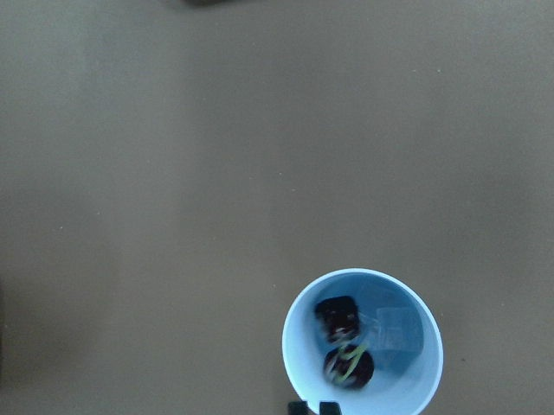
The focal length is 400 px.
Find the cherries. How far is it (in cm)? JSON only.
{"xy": [339, 325], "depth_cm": 24.4}
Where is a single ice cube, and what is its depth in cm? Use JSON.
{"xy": [397, 334], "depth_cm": 24.0}
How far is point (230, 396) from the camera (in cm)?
29.5
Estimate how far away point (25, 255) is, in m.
0.368
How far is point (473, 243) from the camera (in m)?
0.254
